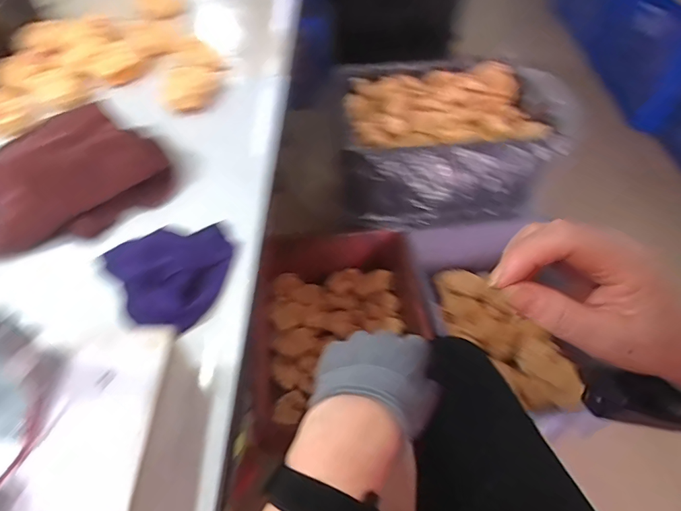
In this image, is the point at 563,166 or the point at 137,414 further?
the point at 563,166

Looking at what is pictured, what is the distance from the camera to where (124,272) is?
0.450 meters

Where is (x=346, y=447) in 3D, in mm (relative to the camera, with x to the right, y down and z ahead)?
(3, 110, 252)

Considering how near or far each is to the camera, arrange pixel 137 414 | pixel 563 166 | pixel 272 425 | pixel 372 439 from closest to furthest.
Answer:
pixel 372 439
pixel 137 414
pixel 272 425
pixel 563 166

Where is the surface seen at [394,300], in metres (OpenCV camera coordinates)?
(0.147, 0.125, 1.238)

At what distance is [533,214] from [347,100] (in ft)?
1.998

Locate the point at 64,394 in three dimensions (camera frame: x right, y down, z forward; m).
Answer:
(-0.205, 0.103, 0.306)

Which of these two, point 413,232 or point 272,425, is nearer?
point 272,425

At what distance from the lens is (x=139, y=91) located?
67.1 centimetres

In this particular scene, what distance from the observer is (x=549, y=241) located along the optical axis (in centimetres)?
23.8

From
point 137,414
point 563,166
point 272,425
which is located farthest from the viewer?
point 563,166

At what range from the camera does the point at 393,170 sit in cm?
109.0

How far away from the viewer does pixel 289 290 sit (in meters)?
1.247

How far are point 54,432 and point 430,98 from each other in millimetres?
1232

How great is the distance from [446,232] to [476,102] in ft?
1.318

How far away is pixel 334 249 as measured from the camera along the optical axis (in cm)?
125.0

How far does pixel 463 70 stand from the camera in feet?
4.571

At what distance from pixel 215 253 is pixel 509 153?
897mm

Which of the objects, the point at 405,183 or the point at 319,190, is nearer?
the point at 405,183

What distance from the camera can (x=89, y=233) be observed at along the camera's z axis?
1.626 feet

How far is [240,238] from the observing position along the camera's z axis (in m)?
0.491

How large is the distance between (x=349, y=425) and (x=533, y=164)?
1028 mm

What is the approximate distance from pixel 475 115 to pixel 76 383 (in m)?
1.189
